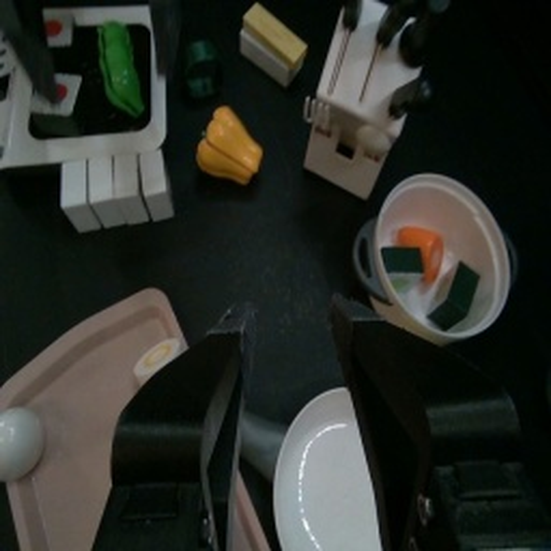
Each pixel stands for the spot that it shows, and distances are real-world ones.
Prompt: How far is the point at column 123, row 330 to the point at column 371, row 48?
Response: 0.274 metres

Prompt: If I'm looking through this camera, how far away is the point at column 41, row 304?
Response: 0.305 metres

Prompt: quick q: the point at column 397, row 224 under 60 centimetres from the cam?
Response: Yes

